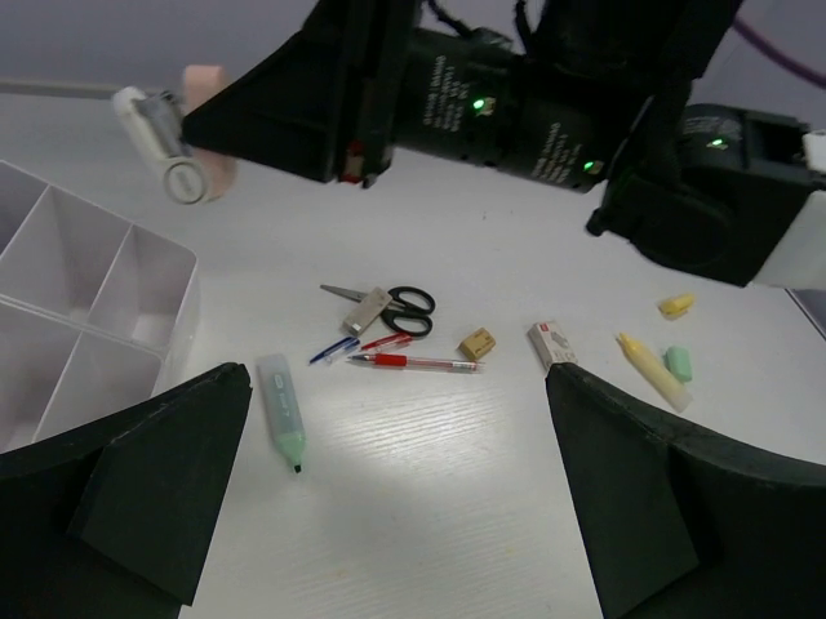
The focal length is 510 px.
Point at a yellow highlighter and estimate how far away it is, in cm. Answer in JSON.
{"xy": [643, 360], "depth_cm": 55.7}
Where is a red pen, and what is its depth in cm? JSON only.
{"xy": [377, 360], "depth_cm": 46.1}
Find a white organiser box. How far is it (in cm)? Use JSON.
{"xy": [70, 368], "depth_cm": 29.7}
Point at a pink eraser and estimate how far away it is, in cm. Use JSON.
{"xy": [204, 83], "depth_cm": 23.7}
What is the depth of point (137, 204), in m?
0.484
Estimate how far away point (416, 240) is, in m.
0.568
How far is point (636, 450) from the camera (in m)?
0.091
